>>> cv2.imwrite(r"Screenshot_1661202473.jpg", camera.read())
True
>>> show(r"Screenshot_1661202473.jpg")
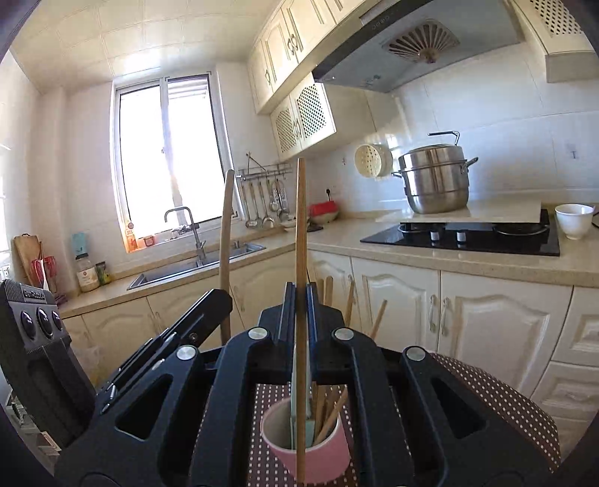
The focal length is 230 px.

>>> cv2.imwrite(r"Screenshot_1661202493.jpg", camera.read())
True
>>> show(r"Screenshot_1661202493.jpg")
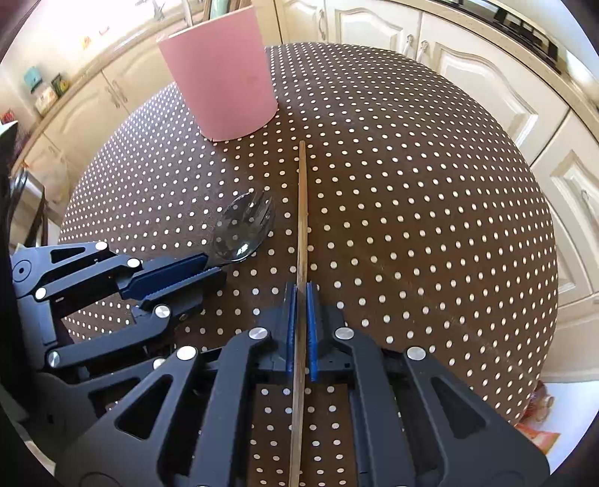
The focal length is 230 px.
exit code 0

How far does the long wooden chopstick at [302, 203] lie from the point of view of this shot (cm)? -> 14.9
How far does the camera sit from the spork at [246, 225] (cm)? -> 15.3
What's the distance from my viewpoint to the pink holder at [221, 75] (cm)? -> 13.7
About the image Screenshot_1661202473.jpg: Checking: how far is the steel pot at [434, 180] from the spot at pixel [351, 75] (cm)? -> 60.5
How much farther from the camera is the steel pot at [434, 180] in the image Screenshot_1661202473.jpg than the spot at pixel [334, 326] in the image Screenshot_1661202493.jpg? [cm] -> 62.5
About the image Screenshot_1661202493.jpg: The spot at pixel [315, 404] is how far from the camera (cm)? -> 10.2
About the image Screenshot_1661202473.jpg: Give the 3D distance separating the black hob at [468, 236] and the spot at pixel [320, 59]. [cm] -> 113.8
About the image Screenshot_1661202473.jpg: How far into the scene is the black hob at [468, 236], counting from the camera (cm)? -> 56.6
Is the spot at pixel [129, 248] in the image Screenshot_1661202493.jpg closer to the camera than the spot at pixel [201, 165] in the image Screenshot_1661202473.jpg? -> yes
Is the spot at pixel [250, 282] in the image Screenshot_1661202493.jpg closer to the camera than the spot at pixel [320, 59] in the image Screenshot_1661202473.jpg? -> yes
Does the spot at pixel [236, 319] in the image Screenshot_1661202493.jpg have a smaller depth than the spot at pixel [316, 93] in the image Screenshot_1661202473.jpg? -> yes
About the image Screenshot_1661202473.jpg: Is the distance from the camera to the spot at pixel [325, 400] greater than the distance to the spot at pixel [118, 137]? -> no
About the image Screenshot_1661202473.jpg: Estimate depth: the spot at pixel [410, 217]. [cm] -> 78.7
